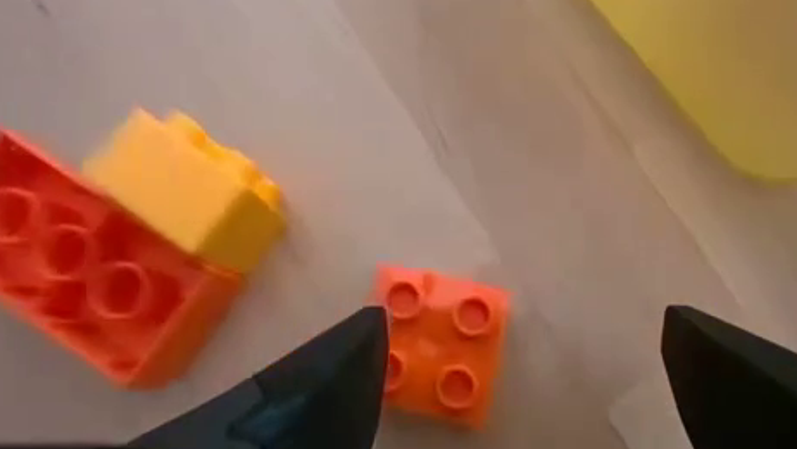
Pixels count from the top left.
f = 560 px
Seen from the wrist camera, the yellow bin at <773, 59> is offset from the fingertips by 7 centimetres to the right.
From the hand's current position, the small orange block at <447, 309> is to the left.
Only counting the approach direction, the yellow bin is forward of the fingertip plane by 5 centimetres.
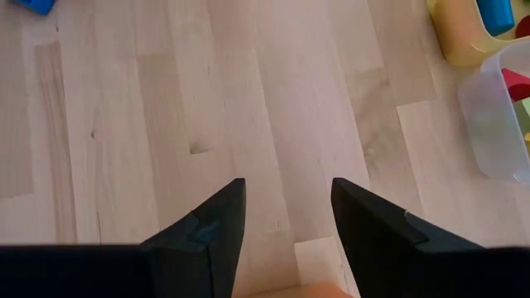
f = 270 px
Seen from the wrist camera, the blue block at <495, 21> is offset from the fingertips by 23 centimetres to the right.
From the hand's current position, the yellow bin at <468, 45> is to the right.
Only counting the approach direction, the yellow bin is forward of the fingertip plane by 19 centimetres.
